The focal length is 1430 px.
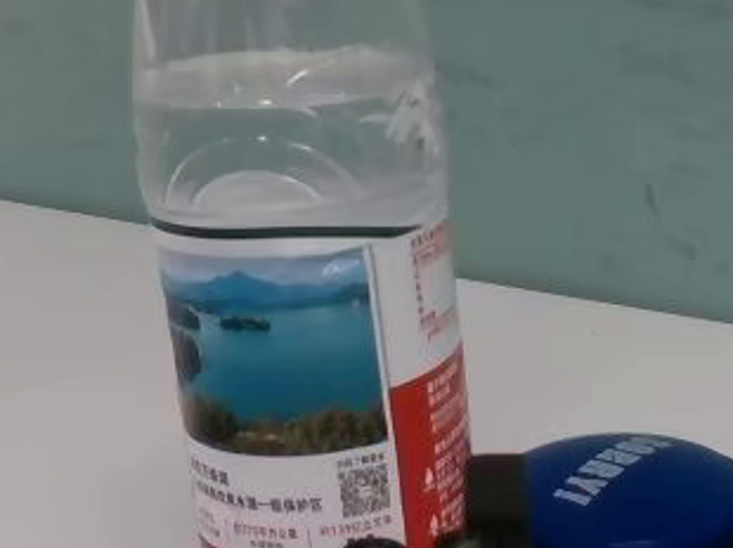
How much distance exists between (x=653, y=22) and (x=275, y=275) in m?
0.322

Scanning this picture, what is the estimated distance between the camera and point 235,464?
0.293 m

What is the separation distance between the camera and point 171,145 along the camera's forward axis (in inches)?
11.01

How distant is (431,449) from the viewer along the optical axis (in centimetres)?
29.7

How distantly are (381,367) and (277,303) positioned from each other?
1.00 inches

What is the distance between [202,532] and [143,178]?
7.7cm

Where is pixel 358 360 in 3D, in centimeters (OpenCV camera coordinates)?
(-0.2, 1.7, 28.3)

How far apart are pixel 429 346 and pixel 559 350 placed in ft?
0.917

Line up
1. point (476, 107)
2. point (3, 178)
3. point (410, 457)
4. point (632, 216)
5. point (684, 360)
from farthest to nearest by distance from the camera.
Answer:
point (3, 178) > point (476, 107) > point (632, 216) > point (684, 360) > point (410, 457)

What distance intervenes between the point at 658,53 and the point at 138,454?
0.820 ft

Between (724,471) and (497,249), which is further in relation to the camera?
(497,249)

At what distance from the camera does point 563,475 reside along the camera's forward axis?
0.361 metres

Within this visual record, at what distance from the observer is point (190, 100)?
0.273 metres

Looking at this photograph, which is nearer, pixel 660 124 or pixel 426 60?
pixel 426 60

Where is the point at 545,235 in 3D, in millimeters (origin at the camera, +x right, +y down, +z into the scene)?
(78, -17, 625)

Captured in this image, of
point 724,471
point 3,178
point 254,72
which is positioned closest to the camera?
point 254,72

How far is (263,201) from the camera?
0.273 metres

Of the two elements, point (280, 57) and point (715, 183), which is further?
point (715, 183)

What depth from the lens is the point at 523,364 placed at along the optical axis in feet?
1.811

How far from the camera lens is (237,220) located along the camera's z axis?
0.276 m

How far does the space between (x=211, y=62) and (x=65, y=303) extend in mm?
429

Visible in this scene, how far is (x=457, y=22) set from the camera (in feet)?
2.034

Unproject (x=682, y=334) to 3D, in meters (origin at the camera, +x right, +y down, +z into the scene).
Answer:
(0.126, 0.024, 0.566)
